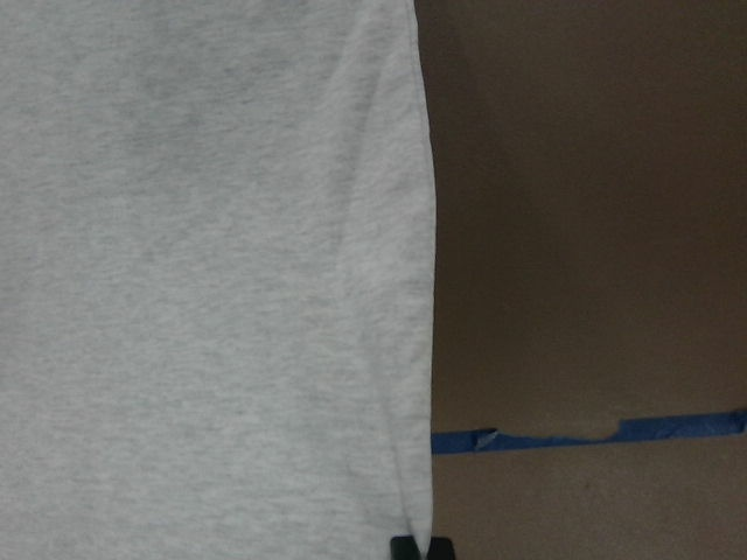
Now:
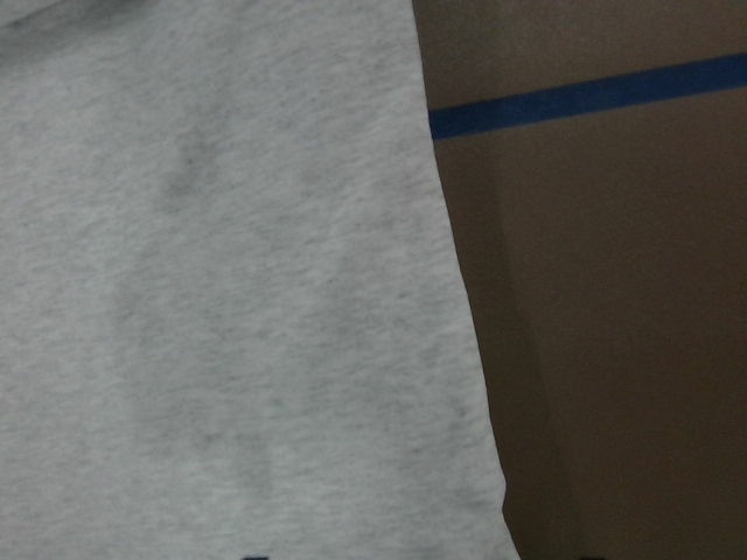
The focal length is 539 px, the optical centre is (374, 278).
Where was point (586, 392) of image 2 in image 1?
out of view
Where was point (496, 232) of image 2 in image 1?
out of view
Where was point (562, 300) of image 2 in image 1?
out of view
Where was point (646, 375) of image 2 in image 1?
out of view
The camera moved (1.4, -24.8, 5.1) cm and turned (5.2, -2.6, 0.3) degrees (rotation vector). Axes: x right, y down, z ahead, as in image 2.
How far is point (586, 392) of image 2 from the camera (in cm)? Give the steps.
Match in image 1: out of view, so can't triangulate
Depth by eye ≈ 17.3 cm
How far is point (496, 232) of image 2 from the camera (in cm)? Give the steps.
Match in image 1: out of view, so can't triangulate
Depth by eye ≈ 17.7 cm
